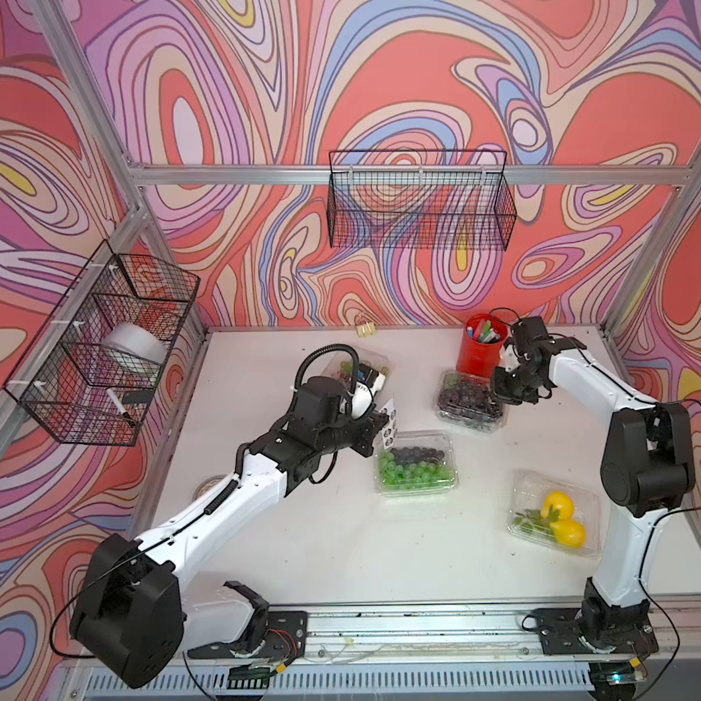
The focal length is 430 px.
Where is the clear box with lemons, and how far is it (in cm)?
(540, 512), 84.9 cm
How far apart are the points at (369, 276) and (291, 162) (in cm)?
34.0
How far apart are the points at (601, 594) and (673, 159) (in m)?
0.88
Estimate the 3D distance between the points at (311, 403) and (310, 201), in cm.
57.4
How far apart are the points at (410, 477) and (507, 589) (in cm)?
27.5
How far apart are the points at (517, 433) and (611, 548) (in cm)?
40.2
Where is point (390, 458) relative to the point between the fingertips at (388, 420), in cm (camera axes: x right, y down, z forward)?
0.4, 9.5, 12.0
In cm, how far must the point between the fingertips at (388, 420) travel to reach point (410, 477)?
15.6
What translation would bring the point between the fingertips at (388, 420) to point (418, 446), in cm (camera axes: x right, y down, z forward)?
6.8, 7.6, 15.2
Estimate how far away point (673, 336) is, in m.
1.00
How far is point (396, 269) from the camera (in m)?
1.12
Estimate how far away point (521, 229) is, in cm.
103.8
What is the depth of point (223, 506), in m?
0.49
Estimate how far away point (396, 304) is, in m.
1.21
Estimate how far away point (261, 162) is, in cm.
91.2
